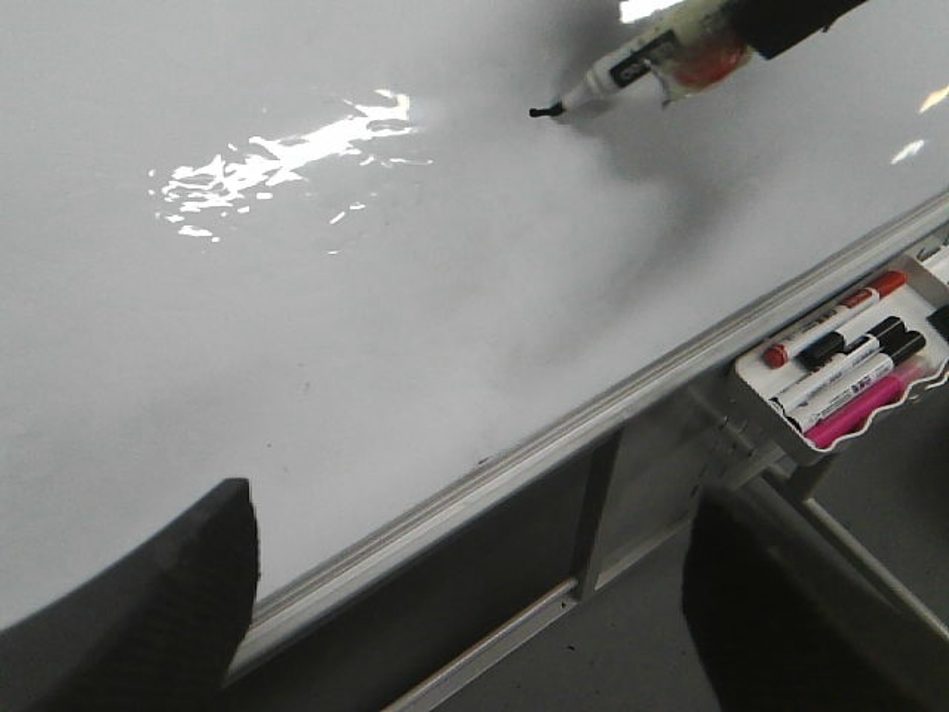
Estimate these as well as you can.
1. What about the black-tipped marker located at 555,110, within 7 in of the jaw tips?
No
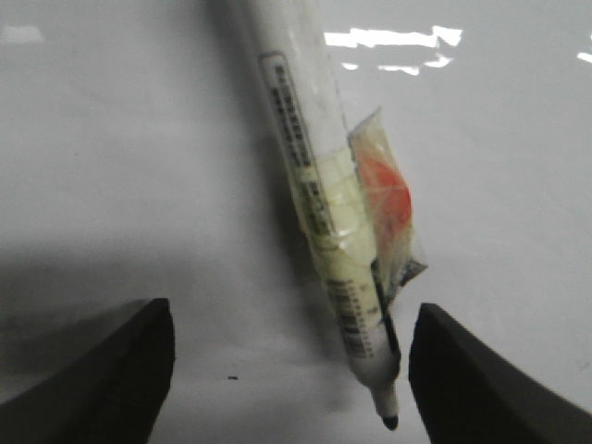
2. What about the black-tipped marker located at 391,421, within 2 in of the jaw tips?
Yes
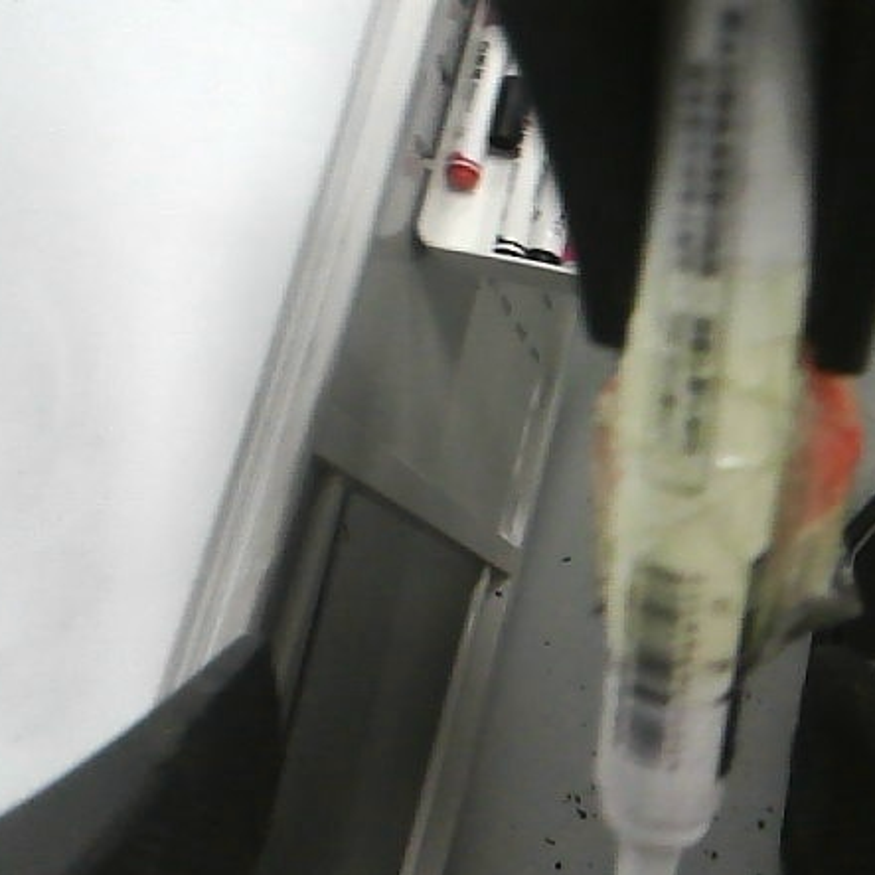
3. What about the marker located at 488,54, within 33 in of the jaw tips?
Yes
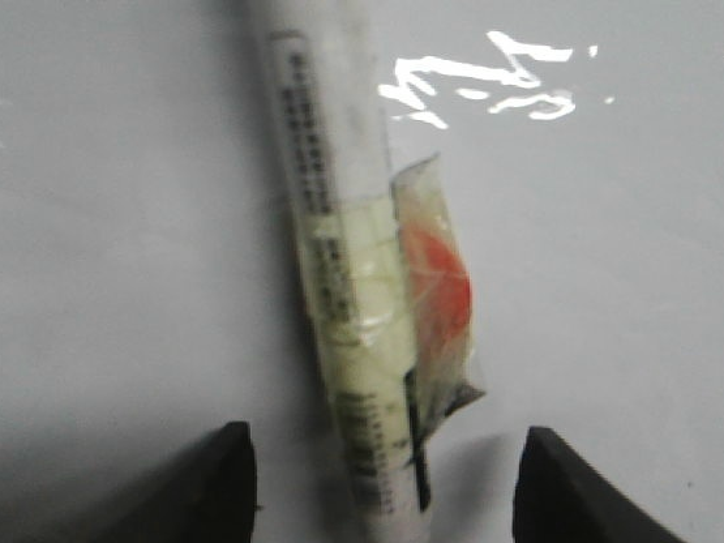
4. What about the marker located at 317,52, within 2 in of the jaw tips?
No
